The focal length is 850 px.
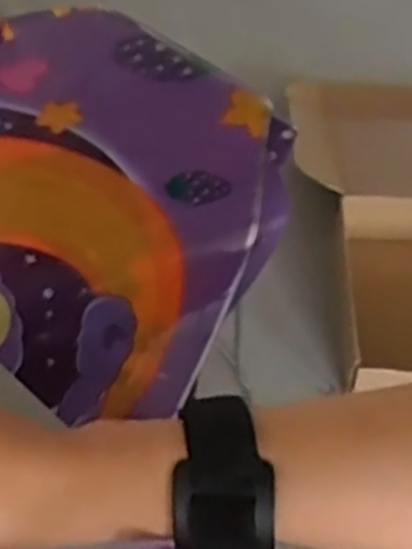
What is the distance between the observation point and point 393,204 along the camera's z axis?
43.70 inches

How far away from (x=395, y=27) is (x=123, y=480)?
1.460 meters

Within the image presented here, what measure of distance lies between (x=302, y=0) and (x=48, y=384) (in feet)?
4.078

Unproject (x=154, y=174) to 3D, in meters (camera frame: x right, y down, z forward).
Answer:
(-0.038, -0.073, 0.616)

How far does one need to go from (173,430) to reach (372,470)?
0.072m

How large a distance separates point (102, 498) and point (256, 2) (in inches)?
59.73

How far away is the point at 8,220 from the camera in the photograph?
57.9 cm

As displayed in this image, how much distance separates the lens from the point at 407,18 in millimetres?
1569

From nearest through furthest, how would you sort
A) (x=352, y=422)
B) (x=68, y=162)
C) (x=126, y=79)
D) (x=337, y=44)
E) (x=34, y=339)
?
(x=352, y=422) → (x=34, y=339) → (x=68, y=162) → (x=126, y=79) → (x=337, y=44)

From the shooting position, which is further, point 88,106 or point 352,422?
point 88,106

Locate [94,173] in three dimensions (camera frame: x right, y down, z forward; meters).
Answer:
(-0.082, -0.074, 0.617)

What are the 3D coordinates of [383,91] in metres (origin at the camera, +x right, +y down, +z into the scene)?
(0.288, -0.297, 1.380)

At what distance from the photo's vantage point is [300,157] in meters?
1.354

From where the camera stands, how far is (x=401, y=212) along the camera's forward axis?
111.8cm

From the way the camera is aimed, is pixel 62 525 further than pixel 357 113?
No

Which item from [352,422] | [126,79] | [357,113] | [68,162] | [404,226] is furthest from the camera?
[357,113]

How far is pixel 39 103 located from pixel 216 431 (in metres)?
0.452

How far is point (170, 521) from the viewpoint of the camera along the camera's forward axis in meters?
0.292

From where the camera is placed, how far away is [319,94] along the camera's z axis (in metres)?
1.346

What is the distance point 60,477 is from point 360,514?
0.339 ft

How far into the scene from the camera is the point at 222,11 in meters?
1.726

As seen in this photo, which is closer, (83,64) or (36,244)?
(36,244)

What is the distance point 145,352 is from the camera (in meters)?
0.571
